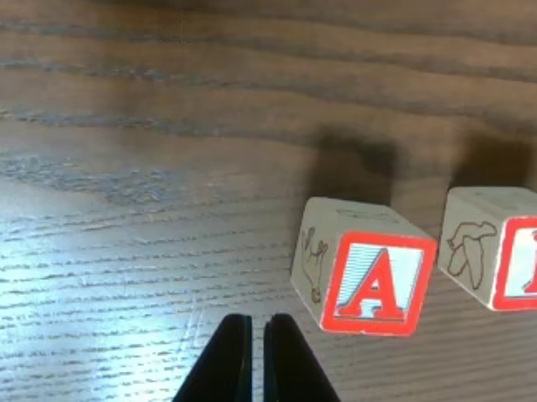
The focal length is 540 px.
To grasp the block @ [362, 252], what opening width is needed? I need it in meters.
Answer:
0.039
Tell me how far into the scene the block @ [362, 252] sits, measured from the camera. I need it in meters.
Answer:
0.146
